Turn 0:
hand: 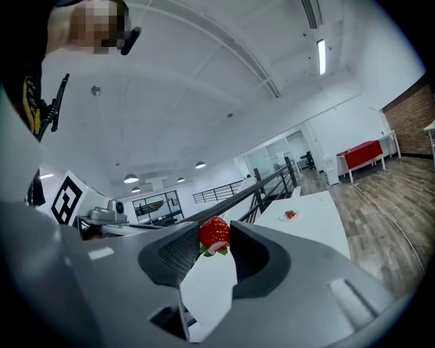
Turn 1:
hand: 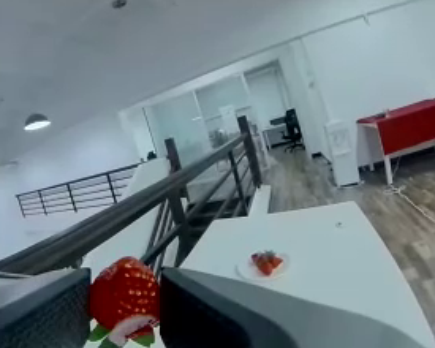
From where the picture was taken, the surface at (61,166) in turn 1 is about 4.4 metres away.
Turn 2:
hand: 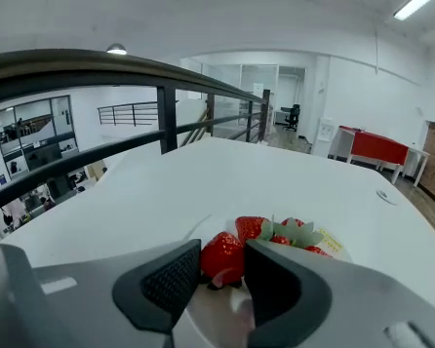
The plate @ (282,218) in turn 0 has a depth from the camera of 0.6 metres.
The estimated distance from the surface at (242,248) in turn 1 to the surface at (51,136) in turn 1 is 5.3 metres.
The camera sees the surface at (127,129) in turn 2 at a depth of 4.7 metres.
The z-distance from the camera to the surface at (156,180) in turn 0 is 5.2 metres.
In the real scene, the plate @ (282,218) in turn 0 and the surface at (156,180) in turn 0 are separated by 6.0 metres, point to point.
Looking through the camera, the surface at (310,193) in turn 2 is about 0.2 metres away.
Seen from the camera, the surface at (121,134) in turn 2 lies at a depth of 4.8 metres.
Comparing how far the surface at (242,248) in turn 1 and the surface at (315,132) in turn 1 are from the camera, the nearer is the surface at (242,248) in turn 1.
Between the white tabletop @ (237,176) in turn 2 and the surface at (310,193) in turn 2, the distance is 0.1 metres.
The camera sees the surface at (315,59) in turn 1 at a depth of 3.2 metres.
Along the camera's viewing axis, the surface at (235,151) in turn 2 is 0.4 metres out.
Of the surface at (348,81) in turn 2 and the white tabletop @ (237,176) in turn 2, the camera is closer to the white tabletop @ (237,176) in turn 2.
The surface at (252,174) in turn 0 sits 5.0 metres from the camera.
